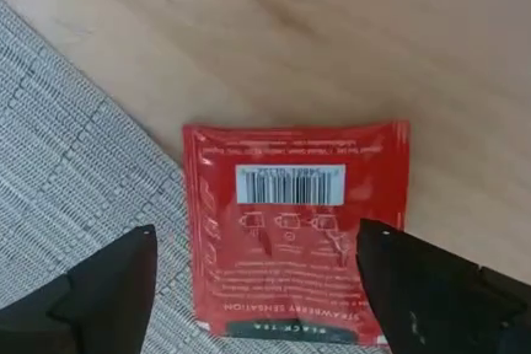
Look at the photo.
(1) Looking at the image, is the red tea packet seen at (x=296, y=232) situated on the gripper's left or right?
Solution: right
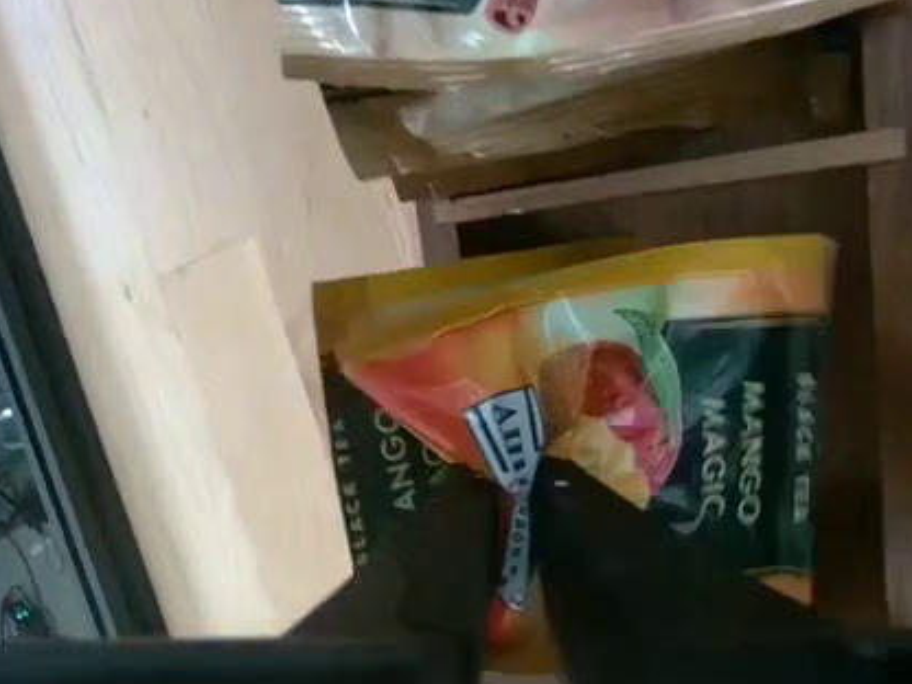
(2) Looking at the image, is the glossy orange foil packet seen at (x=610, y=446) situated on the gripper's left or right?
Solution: right
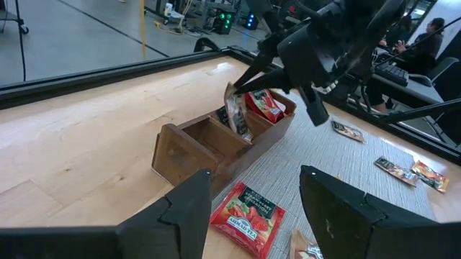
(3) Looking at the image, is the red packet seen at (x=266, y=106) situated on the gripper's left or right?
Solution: right
